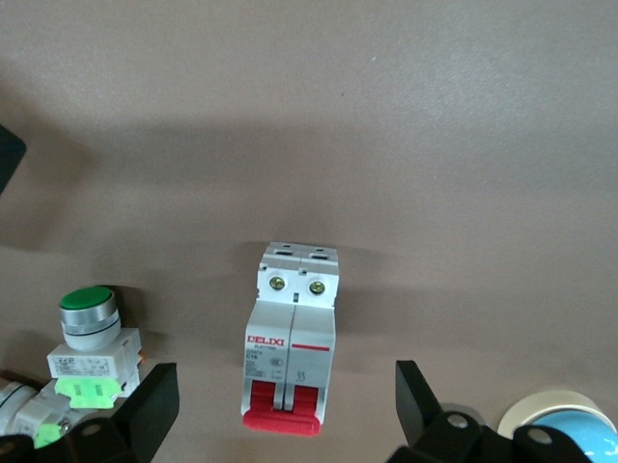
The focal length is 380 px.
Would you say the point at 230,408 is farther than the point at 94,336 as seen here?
Yes

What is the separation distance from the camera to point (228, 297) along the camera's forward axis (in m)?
0.216

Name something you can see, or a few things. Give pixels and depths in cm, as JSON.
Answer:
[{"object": "circuit breaker", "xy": [290, 348], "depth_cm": 15.1}]

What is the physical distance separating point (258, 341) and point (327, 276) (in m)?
0.041

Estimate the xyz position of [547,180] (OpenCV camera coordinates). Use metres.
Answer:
(0.121, -0.027, 0.190)

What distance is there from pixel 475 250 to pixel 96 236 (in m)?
0.211

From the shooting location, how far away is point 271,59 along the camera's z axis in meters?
0.178

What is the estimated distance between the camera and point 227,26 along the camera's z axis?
0.175 metres

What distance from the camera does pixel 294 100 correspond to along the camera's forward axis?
184 millimetres

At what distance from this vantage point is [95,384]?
0.202 meters

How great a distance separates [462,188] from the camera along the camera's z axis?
19.3 cm

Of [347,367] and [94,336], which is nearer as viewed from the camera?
[94,336]

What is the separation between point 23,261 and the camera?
216 millimetres

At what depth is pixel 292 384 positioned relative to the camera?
154 mm

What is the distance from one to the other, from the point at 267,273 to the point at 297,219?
0.145 feet

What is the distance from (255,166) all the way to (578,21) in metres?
0.164

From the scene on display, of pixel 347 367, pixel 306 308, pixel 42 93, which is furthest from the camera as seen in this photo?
pixel 347 367

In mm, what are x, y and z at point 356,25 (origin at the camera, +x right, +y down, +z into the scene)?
(21, -97, 173)
